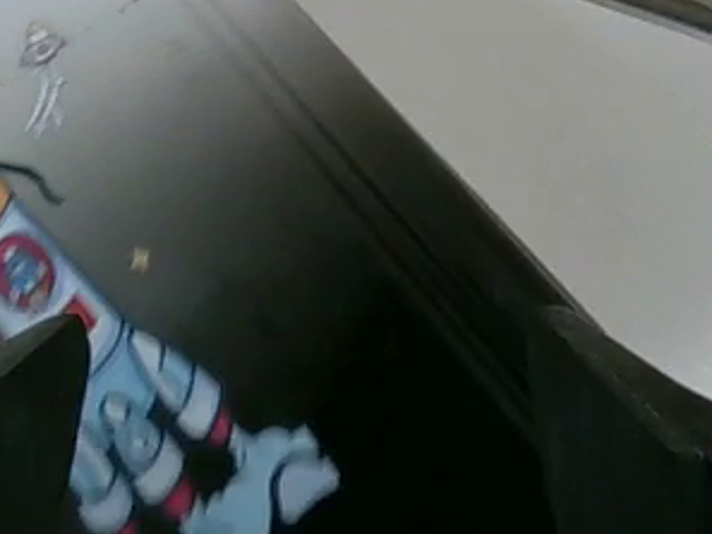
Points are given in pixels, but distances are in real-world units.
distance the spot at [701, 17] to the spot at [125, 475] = 385 millimetres.
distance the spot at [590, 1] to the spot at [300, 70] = 286 millimetres.
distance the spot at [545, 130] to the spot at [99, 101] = 269 millimetres.
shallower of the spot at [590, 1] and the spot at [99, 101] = The spot at [99, 101].
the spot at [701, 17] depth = 483 millimetres.
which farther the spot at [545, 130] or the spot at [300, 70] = The spot at [545, 130].
